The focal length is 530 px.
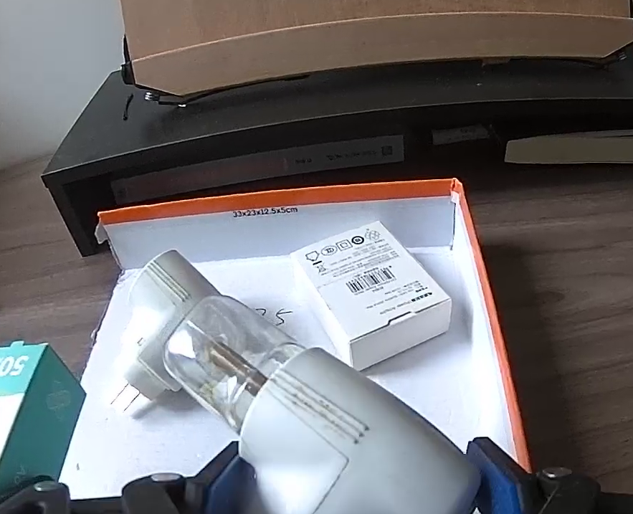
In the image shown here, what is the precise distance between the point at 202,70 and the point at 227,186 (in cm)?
10.0

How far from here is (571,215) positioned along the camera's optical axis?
1.138 ft

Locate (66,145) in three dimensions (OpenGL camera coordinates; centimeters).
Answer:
(-18.8, 8.8, -36.7)

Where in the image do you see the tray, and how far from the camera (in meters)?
(282, 197), 0.319 meters

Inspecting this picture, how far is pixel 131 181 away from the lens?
407 mm

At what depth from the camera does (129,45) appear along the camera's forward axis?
1.196 feet

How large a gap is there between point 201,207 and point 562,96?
249 millimetres

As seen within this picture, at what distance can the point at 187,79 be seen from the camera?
364mm

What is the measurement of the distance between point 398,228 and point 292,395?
223mm

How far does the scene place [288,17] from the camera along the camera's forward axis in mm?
360

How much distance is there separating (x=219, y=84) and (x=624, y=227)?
0.302m

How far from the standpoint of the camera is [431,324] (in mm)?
267

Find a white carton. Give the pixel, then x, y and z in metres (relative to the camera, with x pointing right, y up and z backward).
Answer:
(376, 294), at (0.030, -0.019, -0.272)

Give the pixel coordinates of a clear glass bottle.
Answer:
(227,360)

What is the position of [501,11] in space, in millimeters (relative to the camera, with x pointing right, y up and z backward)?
(133, 187, -355)

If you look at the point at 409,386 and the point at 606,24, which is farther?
the point at 606,24

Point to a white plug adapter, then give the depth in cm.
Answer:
(160, 308), 25.3 cm

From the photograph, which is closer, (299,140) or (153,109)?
(299,140)

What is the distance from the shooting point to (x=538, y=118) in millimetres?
368

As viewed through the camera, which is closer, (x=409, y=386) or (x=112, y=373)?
(x=409, y=386)

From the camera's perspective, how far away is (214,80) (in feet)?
1.198
